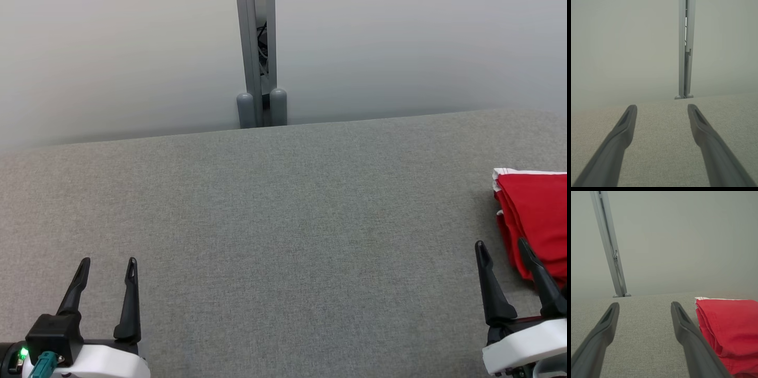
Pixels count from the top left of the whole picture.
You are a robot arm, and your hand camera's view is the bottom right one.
Question: Give me the depth of the garment located at (747, 331). Measure in millimetres. Just the number.
Answer: 204

Question: Can you tell how far the spot at (610, 361) is from the camera, in millimetres? Just the number.
Answer: 216

Question: how far away is the garment located at (747, 331) from the spot at (722, 279)
Measure in millimetres. Just the number.
Answer: 605

Question: Between the spot at (650, 202) and the spot at (610, 361), what's the distance, in millimetres? Just the number.
Answer: 644

Question: What's the camera's distance to the spot at (650, 202), in millimetres? Just the number.
Answer: 602

